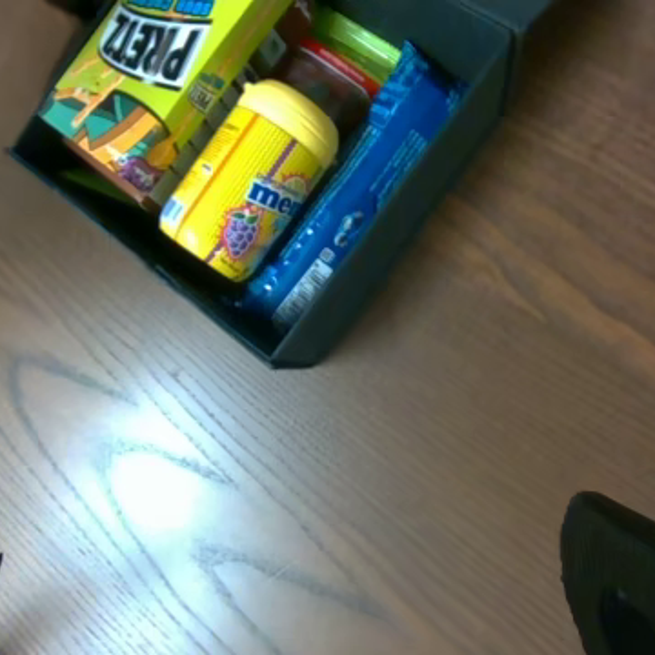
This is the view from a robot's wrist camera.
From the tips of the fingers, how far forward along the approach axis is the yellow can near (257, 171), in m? 0.214
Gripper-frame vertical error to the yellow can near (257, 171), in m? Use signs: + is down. -0.020
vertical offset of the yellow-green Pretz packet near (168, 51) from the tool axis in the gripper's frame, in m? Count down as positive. -0.073
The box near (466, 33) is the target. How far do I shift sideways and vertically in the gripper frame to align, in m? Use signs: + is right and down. (0.092, -0.081)
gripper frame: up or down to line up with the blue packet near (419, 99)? up
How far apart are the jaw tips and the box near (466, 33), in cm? 26.5
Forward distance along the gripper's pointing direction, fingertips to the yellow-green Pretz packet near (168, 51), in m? 0.252
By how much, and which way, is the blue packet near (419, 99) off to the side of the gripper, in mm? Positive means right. 77
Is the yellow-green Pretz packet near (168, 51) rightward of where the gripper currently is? No
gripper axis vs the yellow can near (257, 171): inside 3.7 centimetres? Yes
